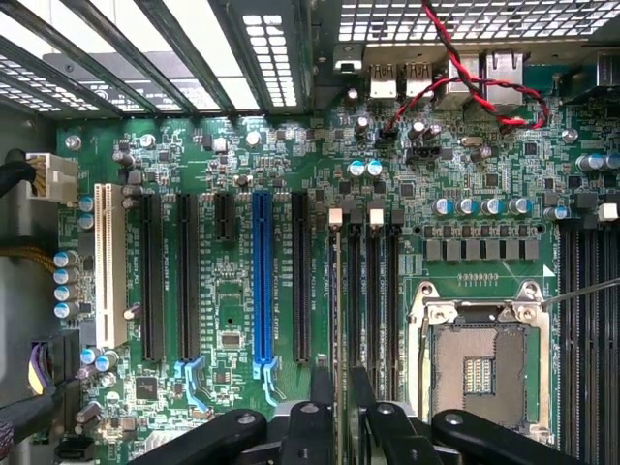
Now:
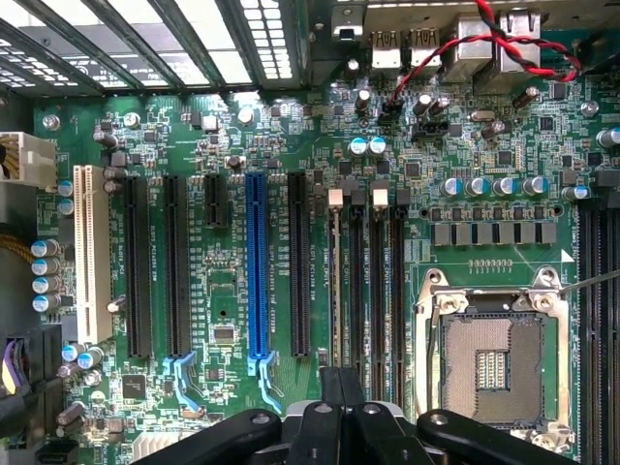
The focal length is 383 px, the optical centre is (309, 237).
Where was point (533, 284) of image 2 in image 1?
[517, 296]
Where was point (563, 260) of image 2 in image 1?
[545, 274]
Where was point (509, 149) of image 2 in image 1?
[496, 172]
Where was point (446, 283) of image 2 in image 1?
[436, 295]
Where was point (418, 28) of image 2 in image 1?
[413, 62]
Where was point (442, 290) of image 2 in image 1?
[433, 301]
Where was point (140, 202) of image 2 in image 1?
[155, 218]
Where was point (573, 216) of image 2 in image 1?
[554, 234]
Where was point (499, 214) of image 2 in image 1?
[486, 232]
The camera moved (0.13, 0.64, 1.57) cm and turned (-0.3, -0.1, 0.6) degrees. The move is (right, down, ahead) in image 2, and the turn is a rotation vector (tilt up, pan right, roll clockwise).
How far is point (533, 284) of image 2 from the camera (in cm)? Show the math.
Match in image 1: (517, 296)
Lens distortion: small
With the camera's turn undone = (517, 296) rotated by (0.3, 0.1, -0.6) degrees = (518, 292)
Shift in x = 518 - 533 = -15 px
Pixels from centre = 518 - 309 = 209 px
Depth = (focal length · move right - pixels from centre · move ahead) / shift = (383 · 0.13 - 209 · 1.57) / (-15) = (49.79 - 328.13) / (-15) = -278.34 / (-15) = 18.6 cm
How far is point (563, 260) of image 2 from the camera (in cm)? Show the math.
Match in image 1: (545, 274)
Lens distortion: small
With the camera's turn undone = (545, 274) rotated by (0.3, 0.1, -0.6) degrees = (546, 270)
Shift in x = 546 - 563 = -17 px
Pixels from centre = 546 - 309 = 237 px
Depth = (focal length · move right - pixels from centre · move ahead) / shift = (383 · 0.13 - 237 · 1.57) / (-17) = (49.79 - 372.09) / (-17) = -322.3 / (-17) = 19.0 cm
